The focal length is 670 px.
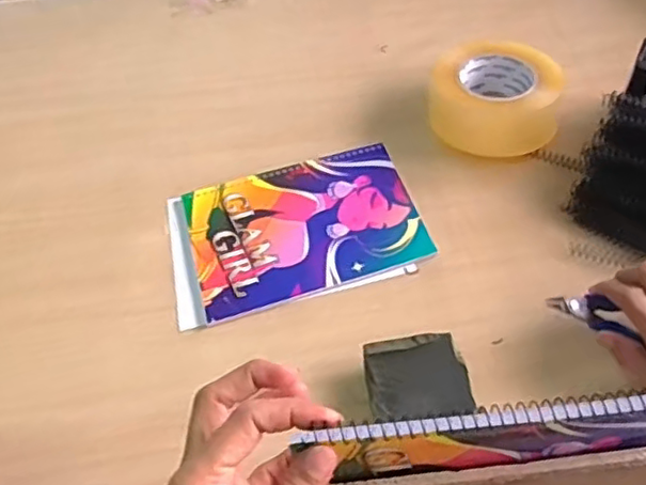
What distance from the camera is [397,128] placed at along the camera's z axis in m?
0.671

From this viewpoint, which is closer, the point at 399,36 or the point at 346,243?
the point at 346,243

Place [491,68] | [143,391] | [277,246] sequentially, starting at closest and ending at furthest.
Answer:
1. [143,391]
2. [277,246]
3. [491,68]

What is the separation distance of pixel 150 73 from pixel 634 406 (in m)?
0.666

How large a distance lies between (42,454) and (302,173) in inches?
12.21

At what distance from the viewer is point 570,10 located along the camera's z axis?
0.790 meters

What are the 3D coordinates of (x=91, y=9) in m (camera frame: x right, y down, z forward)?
(-0.296, -0.308, 0.898)

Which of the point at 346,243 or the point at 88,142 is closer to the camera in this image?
the point at 346,243

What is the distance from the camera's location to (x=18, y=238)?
656mm

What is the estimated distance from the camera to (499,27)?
0.787 metres

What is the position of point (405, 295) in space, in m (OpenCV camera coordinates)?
(0.071, 0.042, 0.553)

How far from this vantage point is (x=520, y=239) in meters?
0.574

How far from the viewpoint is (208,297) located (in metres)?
0.571

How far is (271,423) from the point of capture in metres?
0.327

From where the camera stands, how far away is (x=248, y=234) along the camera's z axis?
2.008 feet

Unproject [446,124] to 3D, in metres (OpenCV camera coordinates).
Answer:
(0.125, -0.118, 0.644)

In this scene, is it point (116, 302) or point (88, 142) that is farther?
point (88, 142)

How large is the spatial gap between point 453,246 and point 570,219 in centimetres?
11.3

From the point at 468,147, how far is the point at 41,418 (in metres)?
0.423

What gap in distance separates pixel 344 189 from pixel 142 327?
21.1cm

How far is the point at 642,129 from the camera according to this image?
0.548 meters

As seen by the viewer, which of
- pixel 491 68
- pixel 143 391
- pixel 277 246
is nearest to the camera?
pixel 143 391

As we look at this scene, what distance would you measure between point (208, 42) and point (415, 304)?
458 mm
